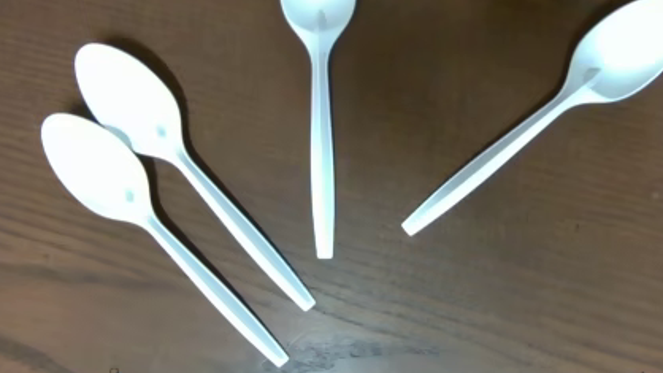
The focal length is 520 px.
<question>I'd like the distance from the camera to the point at 327,351. Reply in plain English.</question>
<answer>Looks like 26.5cm.</answer>
<question>the depth at the point at 436,34? Reply in plain English.</question>
<answer>About 25.7cm from the camera.</answer>
<question>From where this photo was taken, how far away is the point at 211,115? Reply in plain English.</question>
<answer>27.3cm.</answer>
<question>Work out how far the point at 525,343 is from the camera's viewpoint. Reply in plain English.</question>
<answer>Looks like 25.1cm.</answer>
<question>Tell me how far into the scene the point at 300,338 sits, measured from the camera. Reply in plain English.</question>
<answer>The point at 300,338 sits about 26.7cm away.</answer>
<question>For this image, determine the depth of the point at 186,119. Reply in plain English.</question>
<answer>Roughly 27.4cm.</answer>
<question>I want to know how far the point at 449,196 is from the camera. Reply in plain English.</question>
<answer>It's roughly 25.4cm from the lens.</answer>
